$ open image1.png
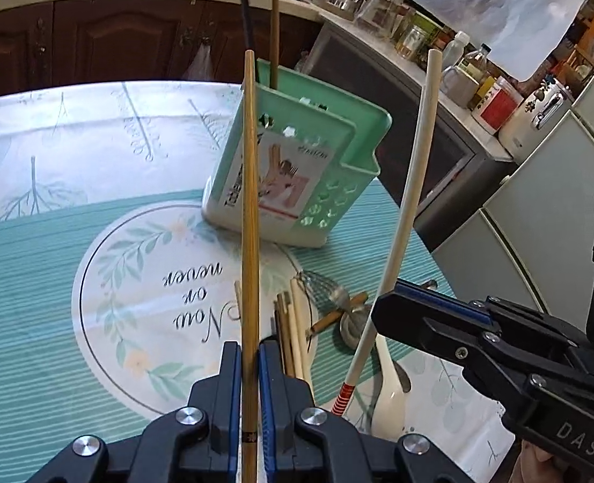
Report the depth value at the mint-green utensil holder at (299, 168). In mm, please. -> 246 mm
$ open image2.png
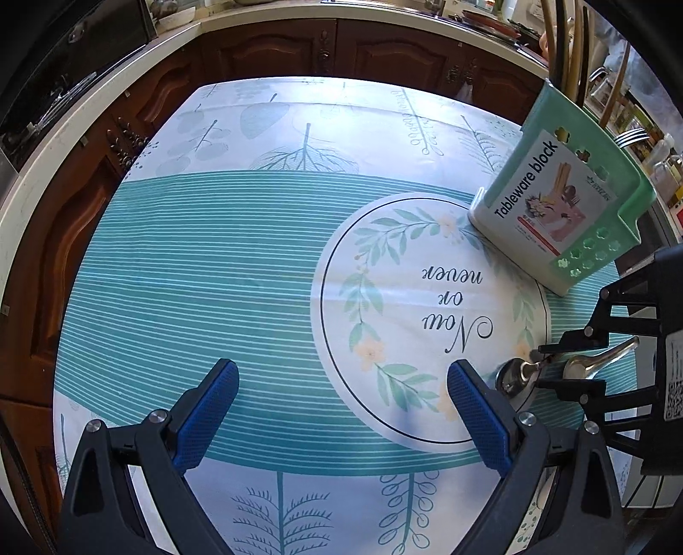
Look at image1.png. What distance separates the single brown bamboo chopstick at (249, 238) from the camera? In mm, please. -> 130 mm
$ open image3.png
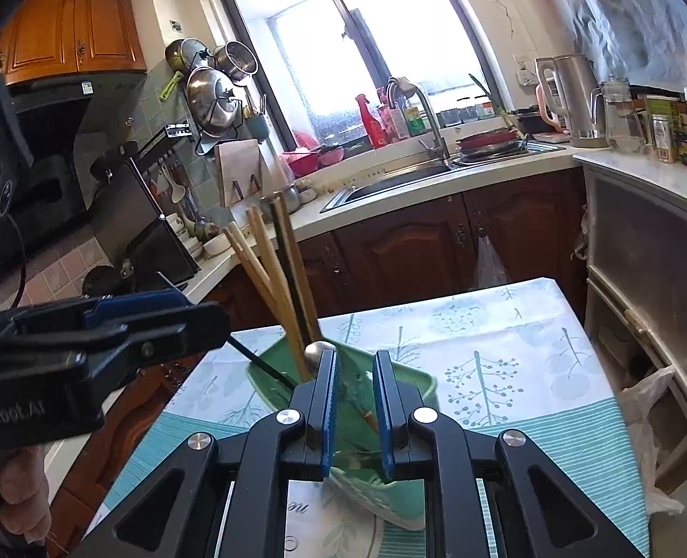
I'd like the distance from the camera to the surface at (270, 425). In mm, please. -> 72 mm
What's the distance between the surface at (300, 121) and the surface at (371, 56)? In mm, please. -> 662 mm
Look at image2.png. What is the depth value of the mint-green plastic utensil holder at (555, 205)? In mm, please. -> 130 mm
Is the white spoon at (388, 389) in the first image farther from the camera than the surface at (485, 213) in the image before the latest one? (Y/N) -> Y
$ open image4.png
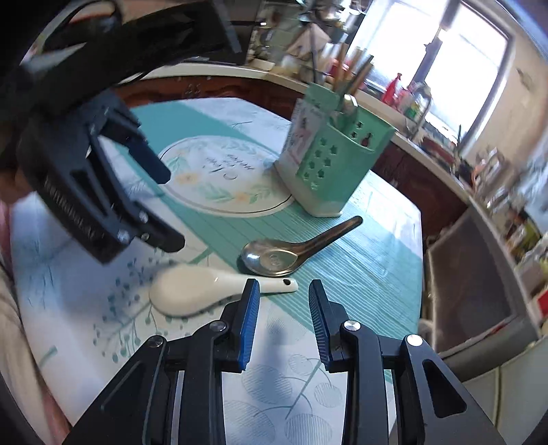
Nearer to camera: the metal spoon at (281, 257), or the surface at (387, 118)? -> the metal spoon at (281, 257)
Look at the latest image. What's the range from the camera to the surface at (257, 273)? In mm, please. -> 174 mm
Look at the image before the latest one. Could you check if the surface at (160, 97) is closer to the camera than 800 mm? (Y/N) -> N
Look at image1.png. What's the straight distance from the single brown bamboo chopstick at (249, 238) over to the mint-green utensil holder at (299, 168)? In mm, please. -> 129 mm
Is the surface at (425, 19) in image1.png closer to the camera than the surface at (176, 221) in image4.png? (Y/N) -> N
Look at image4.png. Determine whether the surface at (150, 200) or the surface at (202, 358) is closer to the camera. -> the surface at (202, 358)
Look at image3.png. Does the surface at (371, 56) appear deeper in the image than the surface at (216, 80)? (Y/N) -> Y
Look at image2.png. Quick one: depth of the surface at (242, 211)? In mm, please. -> 192 mm
